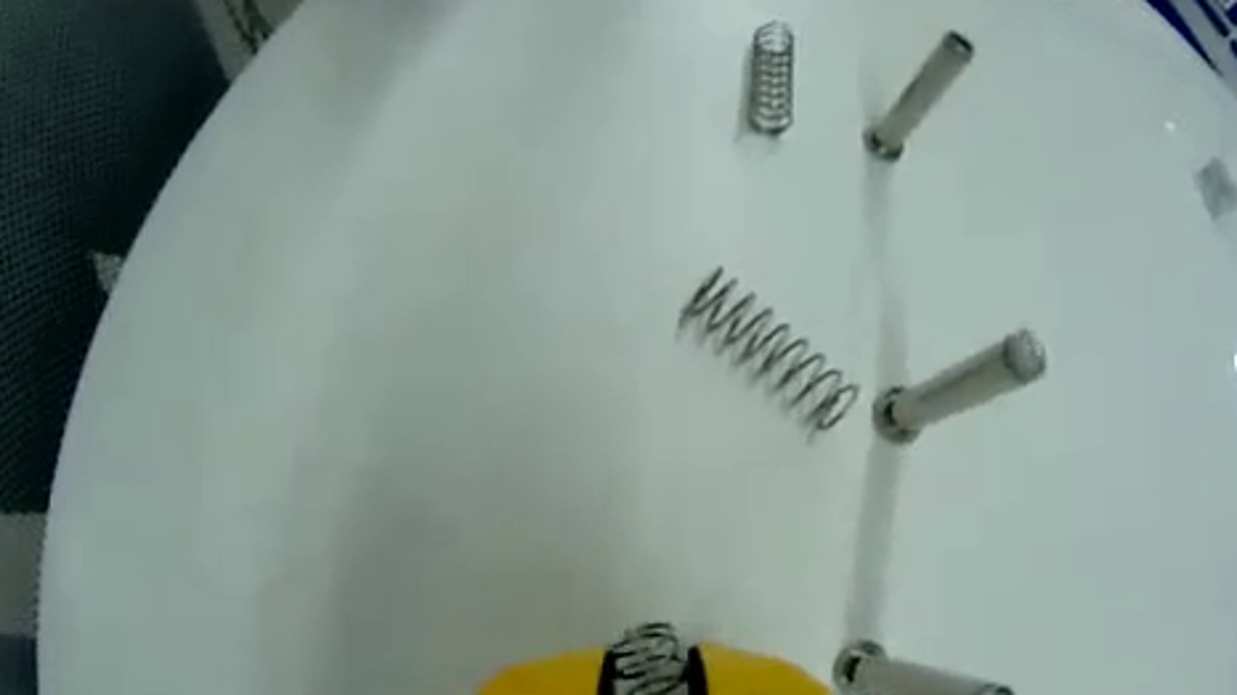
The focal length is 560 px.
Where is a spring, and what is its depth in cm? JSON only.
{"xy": [731, 314], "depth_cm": 15.4}
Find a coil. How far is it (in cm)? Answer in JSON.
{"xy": [771, 46], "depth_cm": 18.1}
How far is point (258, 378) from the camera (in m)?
0.131
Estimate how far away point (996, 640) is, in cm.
14.1
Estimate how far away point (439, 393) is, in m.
0.138
